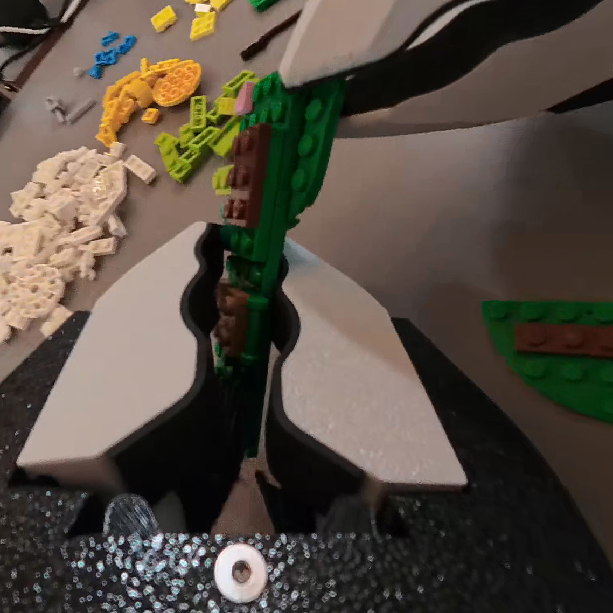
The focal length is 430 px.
<question>Determine the distance from point (242, 510) to the grey table located at (503, 202). In centimeters, please. Reply in plain English.</question>
<answer>It's about 13.2 cm.</answer>
<question>If I'm looking through this camera, how far away is the green brick plate located at (284, 180), in centimeters? Reply in plain English.</question>
<answer>Close to 10.0 cm.</answer>
<question>Farther one, the brown bar located at (572, 341) or the grey table located at (503, 202)? Reply in plain English.</question>
<answer>The grey table is the farther one.</answer>
<question>Looking at this photo, is point (128, 586) or point (242, 510) farther from where the picture was taken? Reply in plain English.</question>
<answer>Point (242, 510) lies farther out.</answer>
<question>Tell me which of point (445, 51) and point (406, 440) is more distant from the lens. Reply in plain English.</question>
<answer>Point (445, 51), it's more distant.</answer>
<question>Say the depth of point (357, 110). In centimeters, please. Reply in plain English.</question>
<answer>It's 9.9 cm away.</answer>
